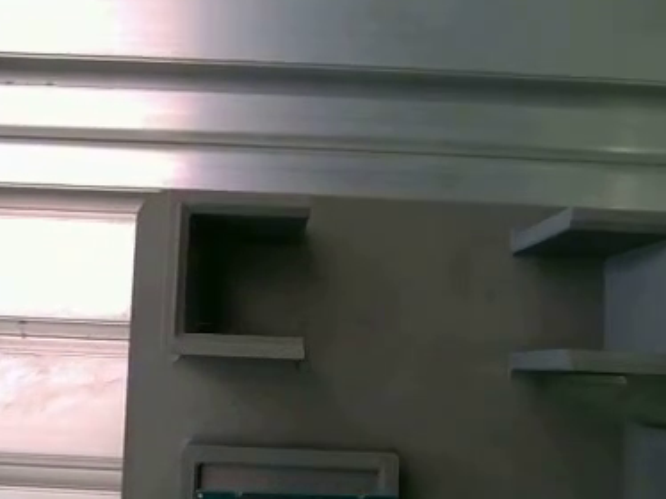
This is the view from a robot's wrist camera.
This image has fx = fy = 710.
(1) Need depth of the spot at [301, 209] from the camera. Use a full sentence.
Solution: The camera is separated from the spot at [301, 209] by 17cm.
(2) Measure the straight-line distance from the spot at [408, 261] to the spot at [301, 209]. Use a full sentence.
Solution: A straight line from the spot at [408, 261] to the spot at [301, 209] would be 5cm long.
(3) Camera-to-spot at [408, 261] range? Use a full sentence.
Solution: The range from the camera to the spot at [408, 261] is 21cm.
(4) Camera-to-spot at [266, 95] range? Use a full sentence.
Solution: In this image, the depth of the spot at [266, 95] is roughly 22cm.
